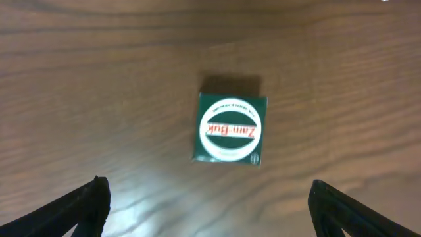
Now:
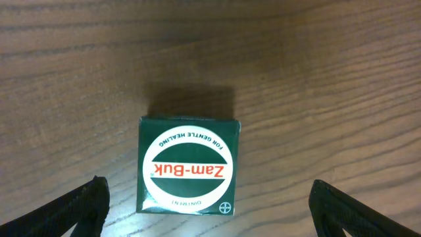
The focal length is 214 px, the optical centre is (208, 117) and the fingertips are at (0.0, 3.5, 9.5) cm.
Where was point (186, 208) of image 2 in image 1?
[227, 158]
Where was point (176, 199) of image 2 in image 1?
[221, 150]
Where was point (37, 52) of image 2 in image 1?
[123, 46]
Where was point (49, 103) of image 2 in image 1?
[130, 82]
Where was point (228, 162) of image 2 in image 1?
[258, 125]
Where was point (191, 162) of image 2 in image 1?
[233, 124]
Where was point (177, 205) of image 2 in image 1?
[222, 155]
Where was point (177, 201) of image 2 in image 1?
[222, 152]
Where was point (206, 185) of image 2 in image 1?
[242, 141]
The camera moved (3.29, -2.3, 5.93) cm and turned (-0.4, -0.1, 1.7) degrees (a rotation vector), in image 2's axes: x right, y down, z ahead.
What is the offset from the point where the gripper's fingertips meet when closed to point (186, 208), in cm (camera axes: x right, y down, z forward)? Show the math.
In image 1: (227, 158)
Lens distortion: small
Corrected for the turn = (227, 158) rotated by (0.4, 0.1, -1.7) degrees = (229, 156)
Parallax in y = 156 - 208 = -52 px
Pixels from centre = 156 - 117 = 39 px
Depth = (focal length · move down - pixels from centre · move ahead) / parallax = (214 · (-2.3) - 39 · 5.93) / (-52) = (-492.2 - 231.27) / (-52) = -723.47 / (-52) = 13.9 cm
Right of the camera = (x - centre x) · depth / focal length = (186 - 208) · 13.9 / 214 = -1.4 cm
Down from the camera = (y - centre y) · depth / focal length = (208 - 117) · 13.9 / 214 = 5.9 cm
Offset = (right, down, depth) - fingertips = (-1.4, 5.9, 13.9) - (0.0, 3.5, 9.5) = (-1.4, 2.4, 4.4) cm
Between the fingers? no
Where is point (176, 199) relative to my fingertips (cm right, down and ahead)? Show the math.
In image 1: (221, 150)
Lens distortion: small
Corrected for the turn = (221, 150) rotated by (0.4, 0.1, -1.7) degrees = (222, 148)
Parallax in y = 148 - 199 = -51 px
Pixels from centre = 148 - 117 = 31 px
Depth = (focal length · move down - pixels from centre · move ahead) / parallax = (214 · (-2.3) - 31 · 5.93) / (-51) = (-492.2 - 183.83) / (-51) = -676.03 / (-51) = 13.3 cm
Right of the camera = (x - centre x) · depth / focal length = (176 - 208) · 13.3 / 214 = -2.0 cm
Down from the camera = (y - centre y) · depth / focal length = (199 - 117) · 13.3 / 214 = 5.1 cm
Offset = (right, down, depth) - fingertips = (-2.0, 5.1, 13.3) - (0.0, 3.5, 9.5) = (-2.0, 1.6, 3.8) cm
Between the fingers? no
